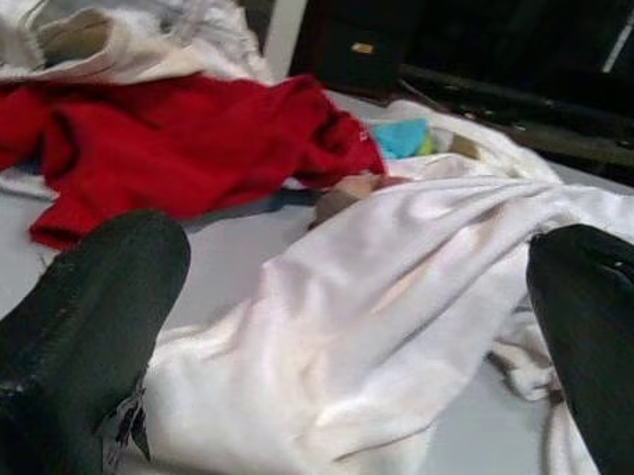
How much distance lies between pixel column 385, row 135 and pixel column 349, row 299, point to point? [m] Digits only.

0.352

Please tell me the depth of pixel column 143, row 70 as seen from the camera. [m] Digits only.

0.350

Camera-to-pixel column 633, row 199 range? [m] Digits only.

0.373

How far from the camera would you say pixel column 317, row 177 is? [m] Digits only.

0.407

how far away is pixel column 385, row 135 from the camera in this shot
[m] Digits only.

0.576

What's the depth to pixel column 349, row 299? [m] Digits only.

0.255

